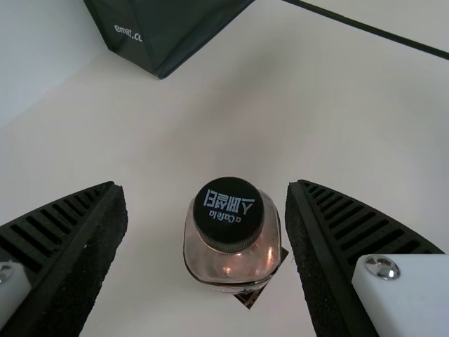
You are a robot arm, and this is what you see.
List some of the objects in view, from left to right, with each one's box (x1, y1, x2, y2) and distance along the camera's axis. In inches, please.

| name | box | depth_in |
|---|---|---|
| black box | [84, 0, 253, 79] | 15.3 |
| clear bottle with black cap | [184, 177, 281, 293] | 5.5 |

